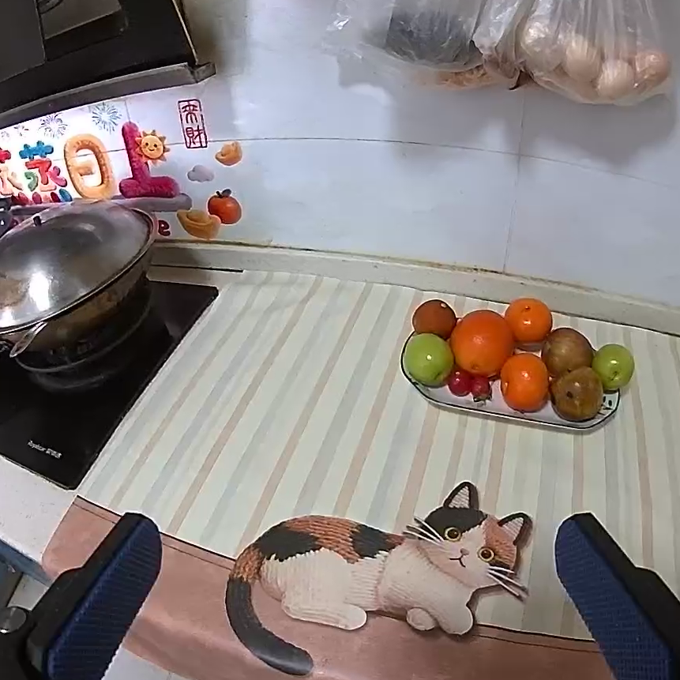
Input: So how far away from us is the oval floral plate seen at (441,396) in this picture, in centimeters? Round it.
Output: 57 cm.
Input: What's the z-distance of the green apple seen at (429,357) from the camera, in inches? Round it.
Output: 22 in, roughly.
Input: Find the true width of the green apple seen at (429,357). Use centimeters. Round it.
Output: The green apple seen at (429,357): about 6 cm.
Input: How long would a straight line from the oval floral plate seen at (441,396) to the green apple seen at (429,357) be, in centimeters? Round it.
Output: I'd say 5 cm.
